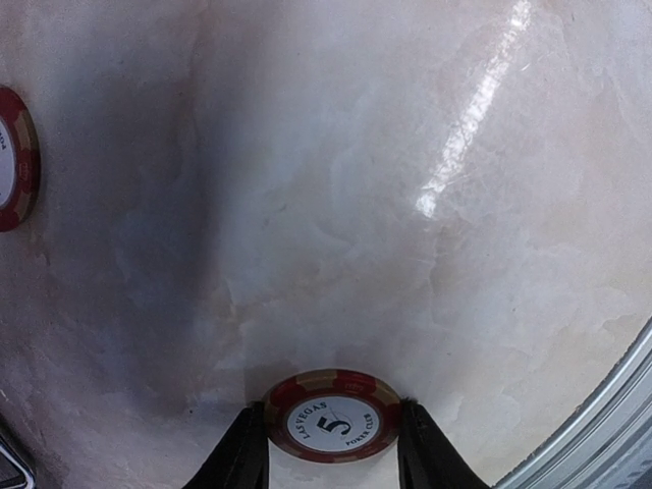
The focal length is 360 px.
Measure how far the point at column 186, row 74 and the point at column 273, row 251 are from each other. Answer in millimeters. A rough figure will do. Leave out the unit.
40
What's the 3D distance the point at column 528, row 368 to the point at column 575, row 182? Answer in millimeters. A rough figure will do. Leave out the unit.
54
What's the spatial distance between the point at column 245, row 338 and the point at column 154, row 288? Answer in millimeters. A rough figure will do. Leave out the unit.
25
